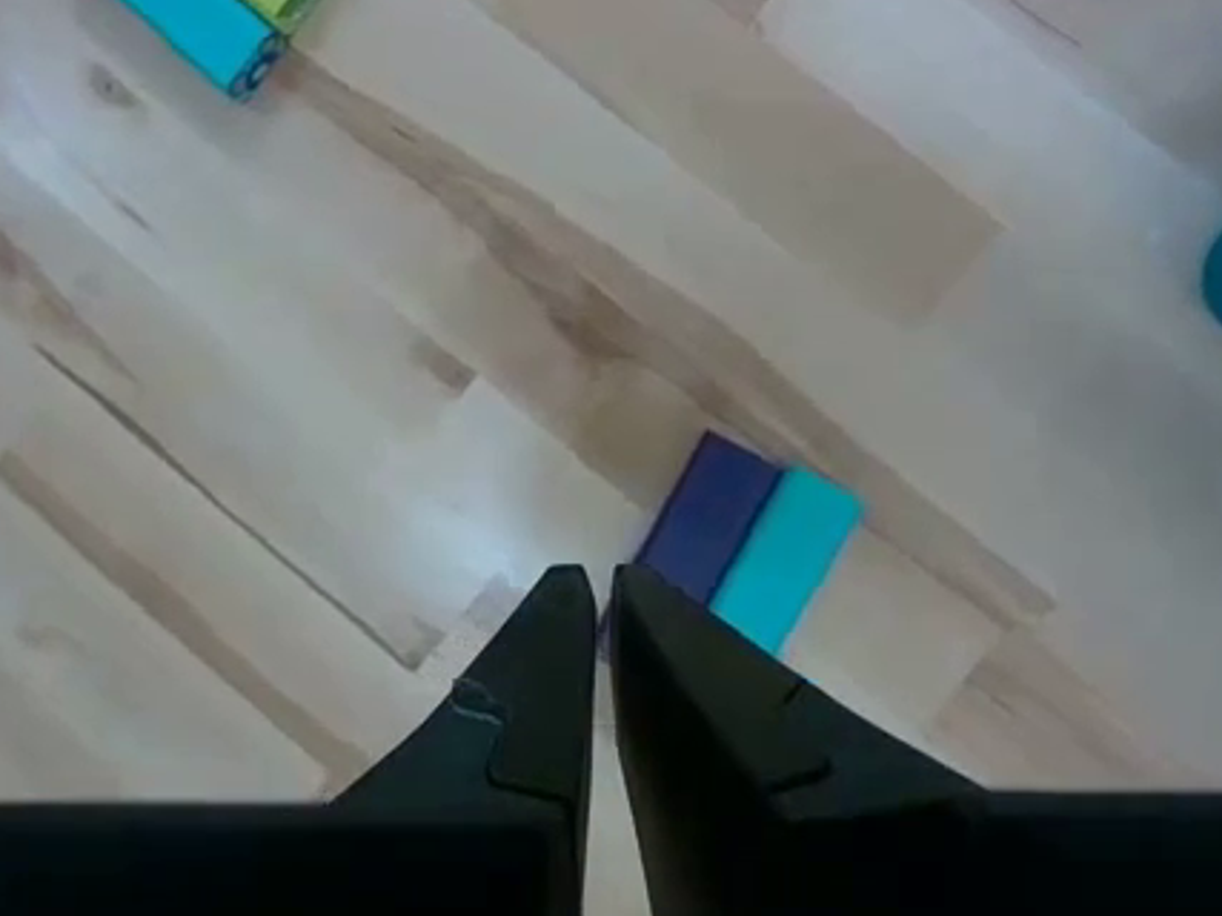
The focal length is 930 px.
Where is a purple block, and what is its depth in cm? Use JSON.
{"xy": [693, 542], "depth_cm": 27.3}
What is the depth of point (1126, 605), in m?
0.270
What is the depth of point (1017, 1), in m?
0.267
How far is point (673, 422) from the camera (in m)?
0.285
